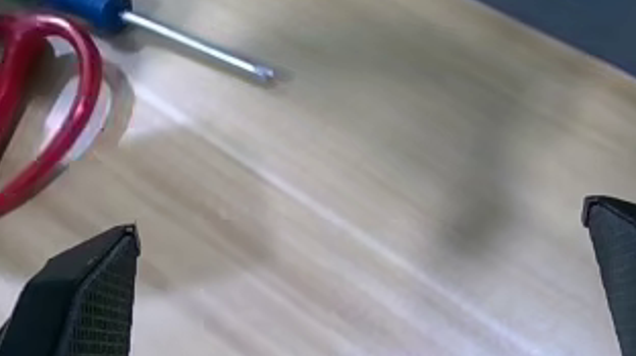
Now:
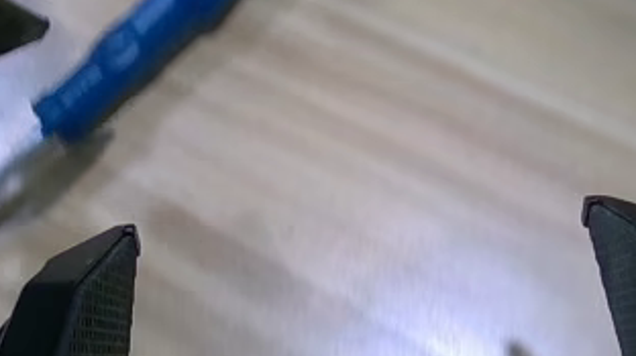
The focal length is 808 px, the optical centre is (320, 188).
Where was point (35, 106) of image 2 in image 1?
hidden
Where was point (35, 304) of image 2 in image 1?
on the gripper
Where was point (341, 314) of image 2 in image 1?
out of view
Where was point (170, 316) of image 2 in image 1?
out of view
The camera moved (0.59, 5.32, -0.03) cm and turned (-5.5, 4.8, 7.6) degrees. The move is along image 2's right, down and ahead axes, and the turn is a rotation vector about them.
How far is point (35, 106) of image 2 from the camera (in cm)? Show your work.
Same point in image 1: hidden, so can't triangulate
Depth by eye ≈ 21.3 cm
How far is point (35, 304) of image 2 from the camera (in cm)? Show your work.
Same point in image 1: it moves with the camera, so can't triangulate
Depth by eye ≈ 9.7 cm
